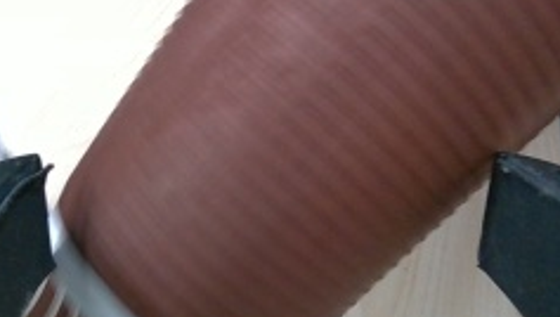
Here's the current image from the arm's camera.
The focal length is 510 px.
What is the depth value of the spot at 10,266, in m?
~0.074 m
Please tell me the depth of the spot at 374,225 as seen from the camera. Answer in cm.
~9.8 cm
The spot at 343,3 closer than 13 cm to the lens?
yes
